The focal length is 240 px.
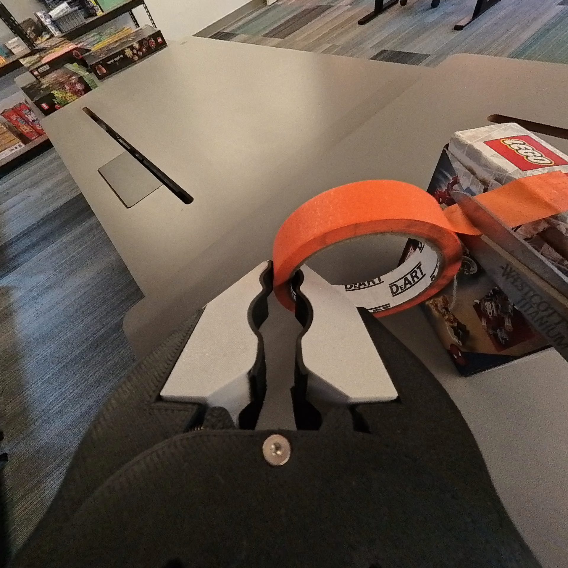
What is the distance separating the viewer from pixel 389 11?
8.284ft

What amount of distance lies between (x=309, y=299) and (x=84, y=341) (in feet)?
5.320

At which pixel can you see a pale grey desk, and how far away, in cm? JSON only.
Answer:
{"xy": [233, 129], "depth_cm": 59.0}

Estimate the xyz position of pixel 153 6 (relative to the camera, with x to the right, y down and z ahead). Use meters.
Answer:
(-1.653, -3.518, 3.017)

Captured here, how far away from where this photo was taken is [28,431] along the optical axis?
1.089 metres

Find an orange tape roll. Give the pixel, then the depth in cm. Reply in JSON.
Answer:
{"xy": [362, 245], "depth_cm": 29.7}

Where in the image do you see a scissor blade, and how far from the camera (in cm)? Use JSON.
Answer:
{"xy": [507, 246], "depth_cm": 10.6}

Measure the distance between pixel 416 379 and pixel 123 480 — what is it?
73 mm

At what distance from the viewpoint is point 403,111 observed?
1.352ft

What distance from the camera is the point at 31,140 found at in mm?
2740

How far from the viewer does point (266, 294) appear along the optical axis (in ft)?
0.373

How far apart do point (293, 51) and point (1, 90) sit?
3.931 meters

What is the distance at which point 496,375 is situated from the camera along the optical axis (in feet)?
0.668

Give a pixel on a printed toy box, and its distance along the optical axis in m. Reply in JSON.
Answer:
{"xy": [473, 316], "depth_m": 0.167}

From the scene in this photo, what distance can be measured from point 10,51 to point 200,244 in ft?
13.129

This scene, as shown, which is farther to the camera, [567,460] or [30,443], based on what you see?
[30,443]

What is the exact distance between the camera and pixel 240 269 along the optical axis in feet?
1.049

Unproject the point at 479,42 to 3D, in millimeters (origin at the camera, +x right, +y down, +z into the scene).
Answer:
(1529, -1887, 1860)

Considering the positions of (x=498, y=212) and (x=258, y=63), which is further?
(x=258, y=63)

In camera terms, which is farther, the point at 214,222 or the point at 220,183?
the point at 220,183

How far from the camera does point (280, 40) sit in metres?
2.814
